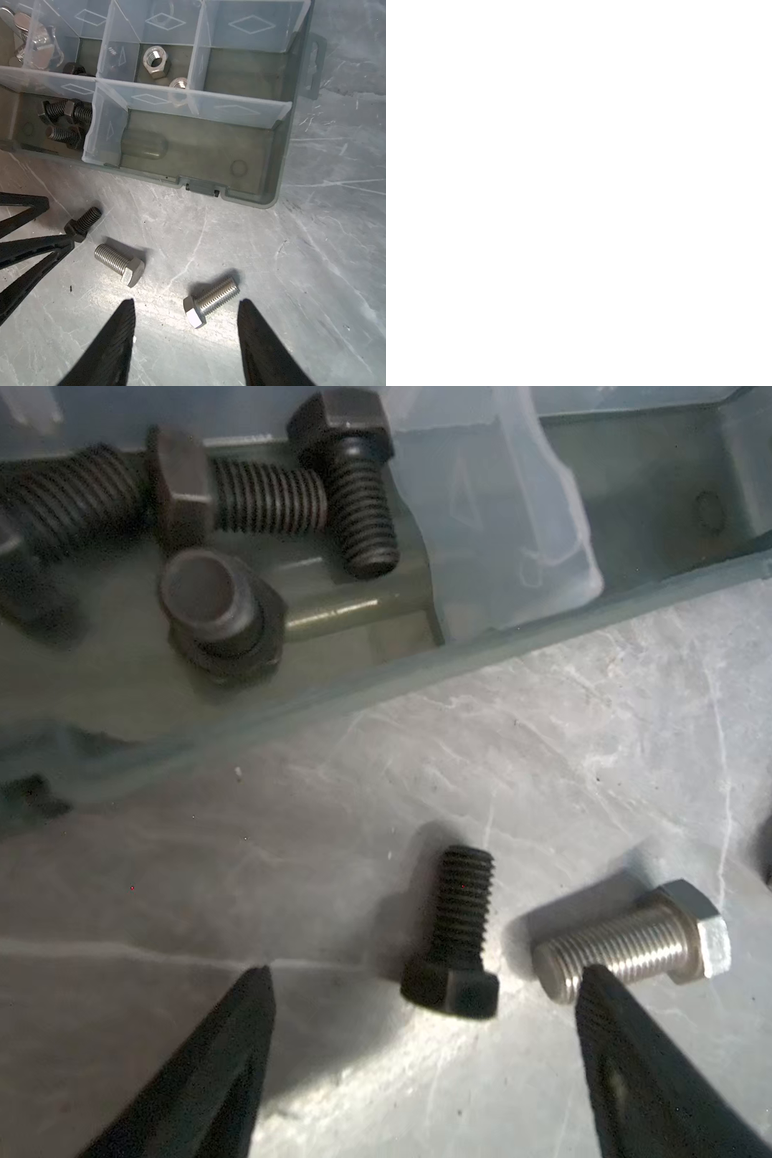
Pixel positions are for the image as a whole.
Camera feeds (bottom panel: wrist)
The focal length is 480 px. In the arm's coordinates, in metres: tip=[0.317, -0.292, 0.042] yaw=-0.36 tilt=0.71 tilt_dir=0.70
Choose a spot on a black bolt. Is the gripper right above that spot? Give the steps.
Black bolt: pixel (453, 930)
Spot straight below the gripper: (398, 973)
Offset right in the image ≈ 0.013 m
Offset up in the image ≈ 0.007 m
Image right, in the arm's axes = (cos(yaw), sin(yaw)) = (cos(-0.36), sin(-0.36)) = (0.936, -0.352)
Image up, in the arm's axes = (-sin(yaw), cos(yaw)) = (0.352, 0.936)
Move = offset right * image right + offset up * image up = 0.013 * (0.936, -0.352) + 0.007 * (0.352, 0.936) = (0.015, 0.002) m
Goal = tip + move = (0.317, -0.292) + (0.015, 0.002) = (0.332, -0.290) m
Distance to move = sqrt(0.015^2 + 0.002^2) = 0.015 m
Lined up (within 0.02 m)? 0.015 < 0.02, so yes
